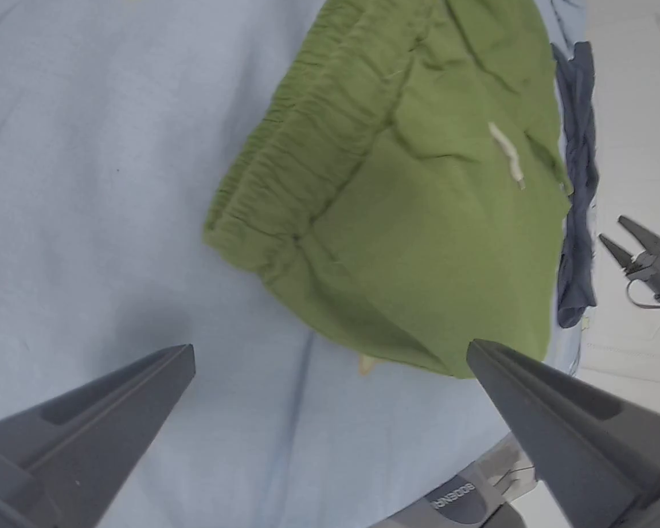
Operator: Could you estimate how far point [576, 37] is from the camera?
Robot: Point [576, 37] sits about 54.5 cm away.
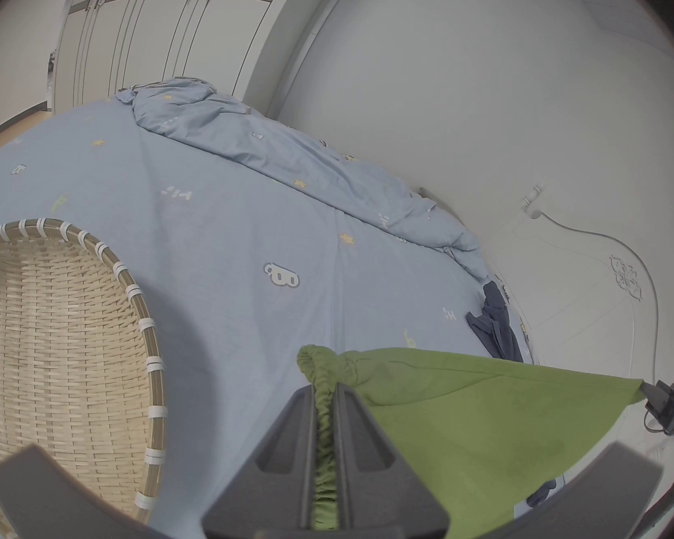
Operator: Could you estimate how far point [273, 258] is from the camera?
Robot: Point [273, 258] sits about 29.7 cm away.
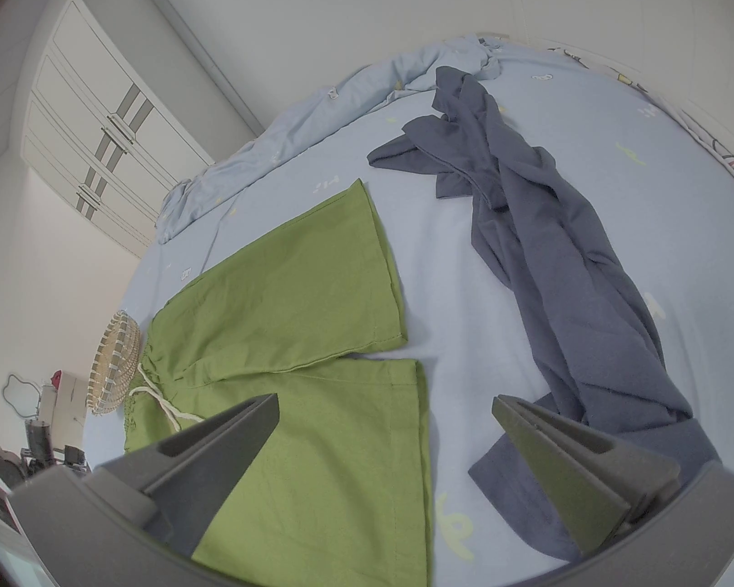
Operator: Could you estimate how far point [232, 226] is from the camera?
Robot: Point [232, 226] sits about 48.3 cm away.
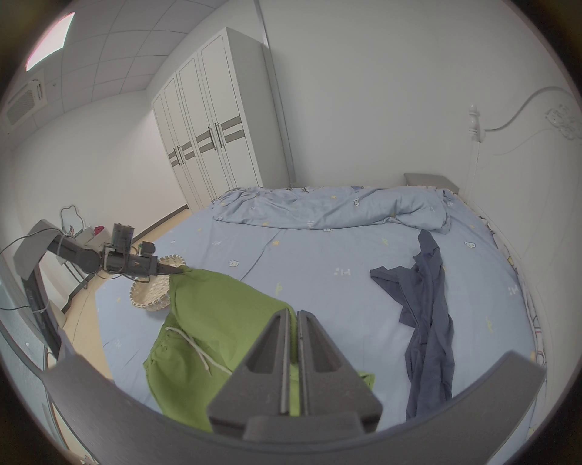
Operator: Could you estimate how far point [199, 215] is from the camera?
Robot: Point [199, 215] sits about 119.1 cm away.
